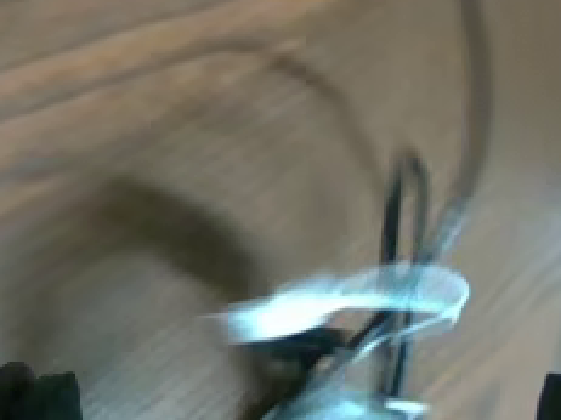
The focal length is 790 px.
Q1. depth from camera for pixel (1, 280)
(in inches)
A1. Approximately 9.2 inches.

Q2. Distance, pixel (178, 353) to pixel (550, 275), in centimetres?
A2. Approximately 20.6 centimetres.

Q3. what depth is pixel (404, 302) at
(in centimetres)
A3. Approximately 32.9 centimetres.

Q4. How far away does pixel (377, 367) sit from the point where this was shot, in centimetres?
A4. Approximately 32.1 centimetres.

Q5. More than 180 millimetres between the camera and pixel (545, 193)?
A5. Yep.

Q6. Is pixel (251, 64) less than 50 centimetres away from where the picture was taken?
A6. Yep.

